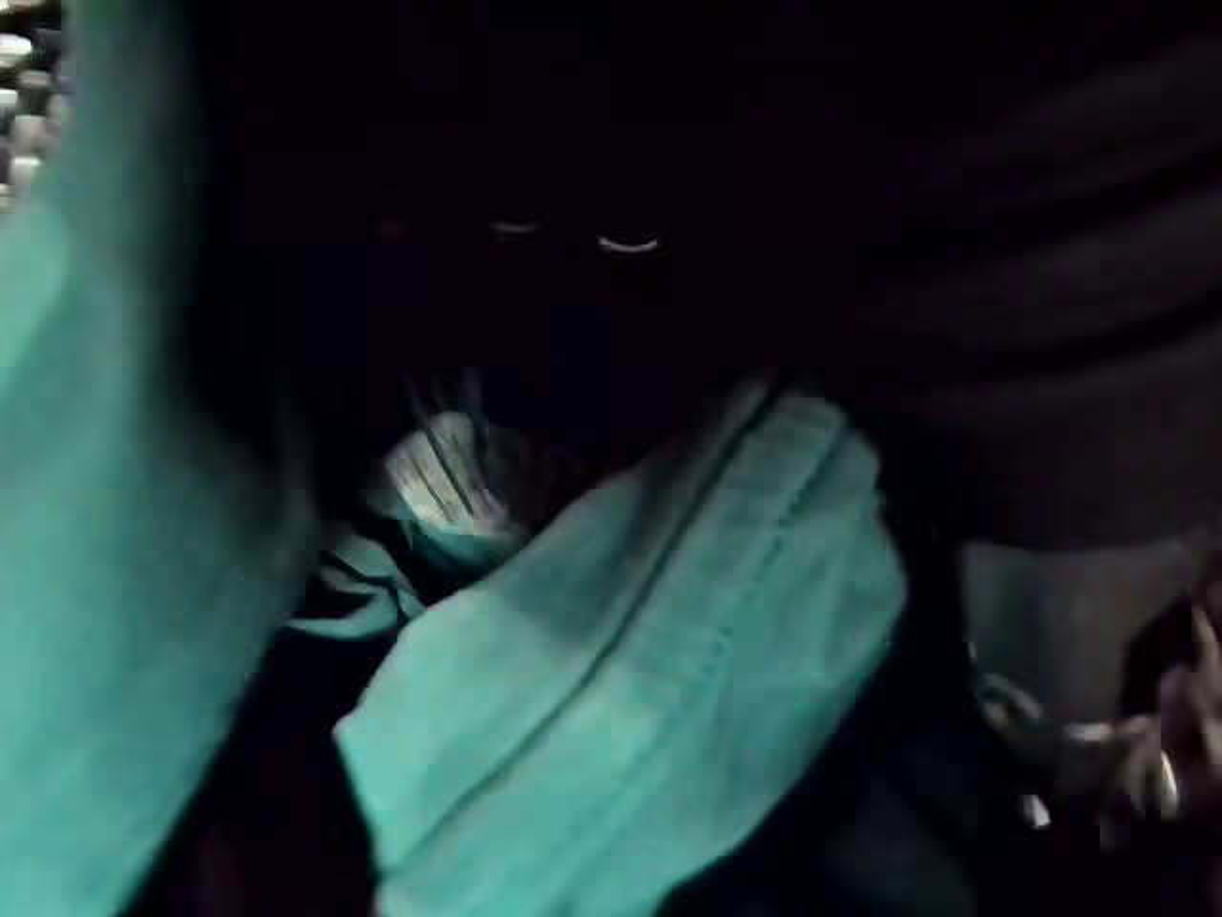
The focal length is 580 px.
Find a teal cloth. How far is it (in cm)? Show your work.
Position in the image: (592, 721)
Opposite edges: (384, 876), (876, 514)
Apparent span = sqrt((876 - 384)^2 + (876 - 514)^2) = 611 px
Real span ≈ 7.4 cm
Distance = focal length * real span / apparent span = 580 * 7.4 / 611 = 7.0 cm
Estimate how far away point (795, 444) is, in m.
0.070
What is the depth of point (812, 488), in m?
0.070
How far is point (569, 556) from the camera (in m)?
0.076
